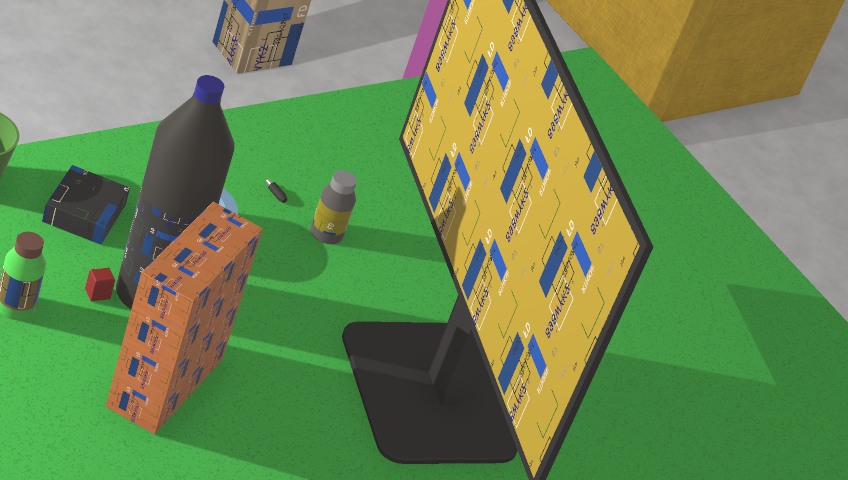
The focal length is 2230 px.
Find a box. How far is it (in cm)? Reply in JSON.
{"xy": [182, 316], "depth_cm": 231.2}
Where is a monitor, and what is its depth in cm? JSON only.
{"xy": [505, 251], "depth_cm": 238.5}
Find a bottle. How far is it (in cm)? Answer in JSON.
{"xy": [22, 277], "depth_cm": 245.1}
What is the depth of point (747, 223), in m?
3.02
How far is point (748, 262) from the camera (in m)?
2.95
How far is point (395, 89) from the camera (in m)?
3.02
